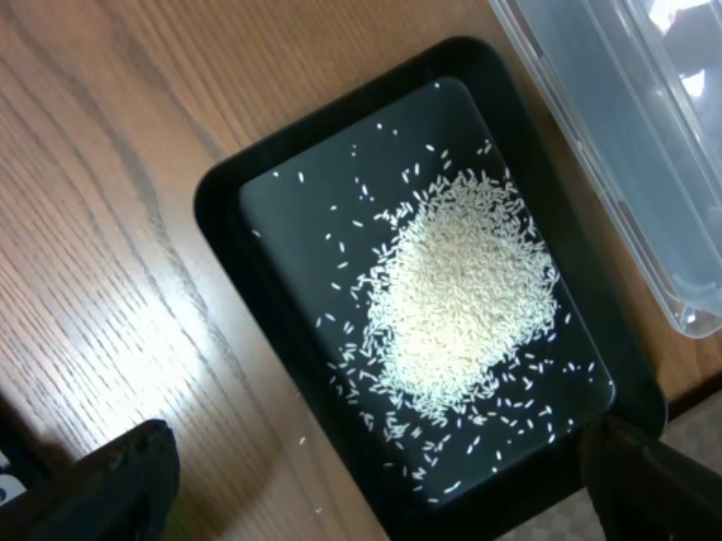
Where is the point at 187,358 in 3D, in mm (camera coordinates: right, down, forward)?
(-108, 55, 307)

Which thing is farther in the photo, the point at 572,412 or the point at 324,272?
the point at 572,412

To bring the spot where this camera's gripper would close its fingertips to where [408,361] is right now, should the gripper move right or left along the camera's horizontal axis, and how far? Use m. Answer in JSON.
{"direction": "right", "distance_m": 0.028}

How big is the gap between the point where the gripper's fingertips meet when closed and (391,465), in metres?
0.24

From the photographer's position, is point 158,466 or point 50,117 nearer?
point 158,466

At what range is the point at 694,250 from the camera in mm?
270

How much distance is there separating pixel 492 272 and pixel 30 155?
285 millimetres

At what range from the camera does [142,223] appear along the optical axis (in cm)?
29.6

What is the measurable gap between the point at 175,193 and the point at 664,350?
0.34 m

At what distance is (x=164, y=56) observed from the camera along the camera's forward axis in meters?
0.29

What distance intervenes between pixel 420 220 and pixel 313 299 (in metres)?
0.08

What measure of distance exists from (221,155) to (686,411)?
35.7cm

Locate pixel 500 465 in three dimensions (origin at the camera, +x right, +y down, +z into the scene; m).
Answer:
(0.094, 0.131, 0.325)

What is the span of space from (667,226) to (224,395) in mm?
290

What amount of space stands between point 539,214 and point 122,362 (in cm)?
27.6

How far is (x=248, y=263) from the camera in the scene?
299mm

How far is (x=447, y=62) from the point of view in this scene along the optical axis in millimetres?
281

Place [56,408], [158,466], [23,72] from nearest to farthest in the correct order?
[158,466] → [23,72] → [56,408]

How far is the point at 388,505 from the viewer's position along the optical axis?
320 mm

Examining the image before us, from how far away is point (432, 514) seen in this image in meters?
0.33

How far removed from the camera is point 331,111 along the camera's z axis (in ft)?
0.90

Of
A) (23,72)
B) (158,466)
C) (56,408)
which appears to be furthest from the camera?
(56,408)

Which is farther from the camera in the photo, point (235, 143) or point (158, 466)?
point (235, 143)

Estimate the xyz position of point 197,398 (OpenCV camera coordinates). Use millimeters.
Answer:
(-103, 81, 310)

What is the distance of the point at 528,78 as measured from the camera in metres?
0.30

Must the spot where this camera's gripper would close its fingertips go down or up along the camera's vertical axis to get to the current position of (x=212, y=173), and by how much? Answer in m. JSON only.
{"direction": "up", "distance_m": 0.088}

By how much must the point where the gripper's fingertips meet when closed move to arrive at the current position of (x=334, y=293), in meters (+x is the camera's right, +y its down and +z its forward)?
(-0.018, -0.019, 0.210)
